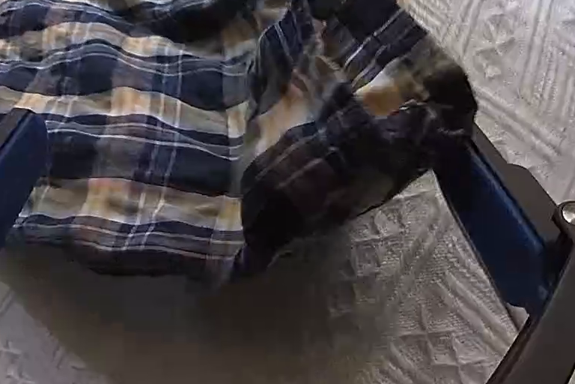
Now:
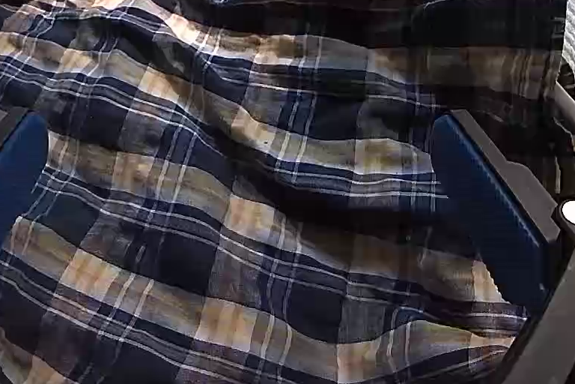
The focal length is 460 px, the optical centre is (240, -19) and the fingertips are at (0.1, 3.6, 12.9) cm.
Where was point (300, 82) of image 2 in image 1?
out of view
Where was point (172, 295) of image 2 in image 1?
[90, 97]
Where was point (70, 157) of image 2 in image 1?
[14, 49]
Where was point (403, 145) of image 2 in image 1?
out of view
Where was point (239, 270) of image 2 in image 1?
[136, 72]
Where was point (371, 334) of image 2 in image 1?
[246, 96]
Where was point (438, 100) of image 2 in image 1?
out of view
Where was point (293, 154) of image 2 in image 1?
out of view
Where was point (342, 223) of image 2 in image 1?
[211, 27]
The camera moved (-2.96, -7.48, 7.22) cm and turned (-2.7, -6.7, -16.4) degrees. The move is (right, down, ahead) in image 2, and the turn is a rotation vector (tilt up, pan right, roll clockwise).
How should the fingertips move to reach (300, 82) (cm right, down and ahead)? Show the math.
Match in image 1: out of view, so can't triangulate
Depth ≈ 18.0 cm
Right of the camera = (x - centre x) × depth / focal length = (300 - 240) × 18.0 / 460 = 2.3 cm
Down from the camera = (y - centre y) × depth / focal length = (82 - (-19)) × 18.0 / 460 = 4.0 cm
From the fingertips = (right, down, depth) - fingertips = (2.3, 4.0, 18.0) - (0.1, 3.6, 12.9) = (2.2, 0.4, 5.1) cm
Between the fingers? no
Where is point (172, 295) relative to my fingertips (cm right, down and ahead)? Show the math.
Match in image 1: (90, 97)
Lens distortion: too large to triangulate
Depth ≈ 11.8 cm
Right of the camera ≈ -2.1 cm
Down from the camera ≈ 9.8 cm
From the fingertips = (right, down, depth) - fingertips = (-2.1, 9.8, 11.8) - (0.1, 3.6, 12.9) = (-2.2, 6.2, -1.1) cm
Between the fingers? no
